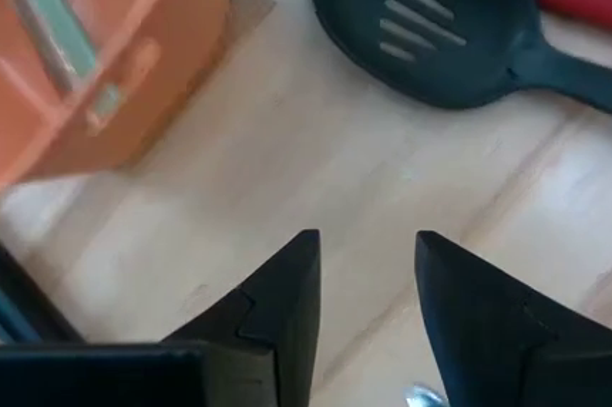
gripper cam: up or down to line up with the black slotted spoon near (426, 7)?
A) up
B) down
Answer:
A
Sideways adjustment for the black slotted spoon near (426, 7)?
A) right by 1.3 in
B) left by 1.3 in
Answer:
A
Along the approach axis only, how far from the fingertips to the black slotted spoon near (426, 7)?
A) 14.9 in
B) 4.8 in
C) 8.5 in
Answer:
B
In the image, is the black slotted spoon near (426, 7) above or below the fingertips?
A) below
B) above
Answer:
B
